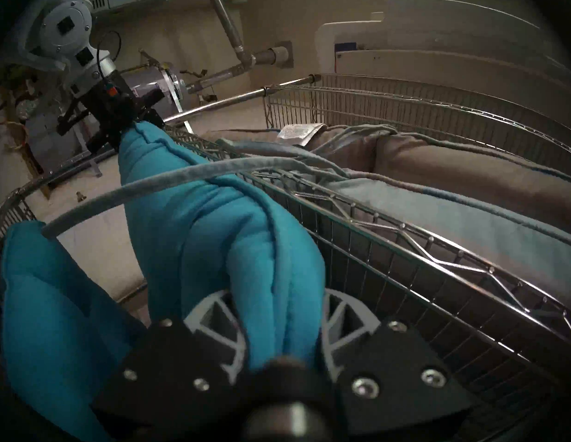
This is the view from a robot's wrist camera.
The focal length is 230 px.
Operator: Pixel column 425, row 237 or pixel column 429, row 18, farther from camera? Answer in a sentence.
Robot: Of pixel column 425, row 237 and pixel column 429, row 18, the one with the larger depth is pixel column 429, row 18.
Operator: Could you figure out which of pixel column 330, row 283 and pixel column 222, row 94 is farther away? Answer in a sentence.
Robot: When pixel column 330, row 283 and pixel column 222, row 94 are compared by camera distance, the farther is pixel column 222, row 94.
Operator: Pixel column 195, row 26 nearer to the lens than pixel column 480, row 173?
Robot: No.
Operator: how far away is pixel column 353, row 220 from the camera in this shot
Roughly is fine. Answer in a sentence.
Robot: Pixel column 353, row 220 is at a depth of 0.16 metres.
Operator: From pixel column 353, row 220, how far is pixel column 429, row 18? Roughly is fine. Answer in a sentence.
Robot: Measured in 3D, the distance from pixel column 353, row 220 to pixel column 429, row 18 is 0.75 metres.
Operator: How far apart, point to point, are pixel column 425, row 237 and pixel column 222, row 94? Roughly is fine. Answer in a sentence.
Robot: The actual distance between pixel column 425, row 237 and pixel column 222, row 94 is close to 3.11 metres.
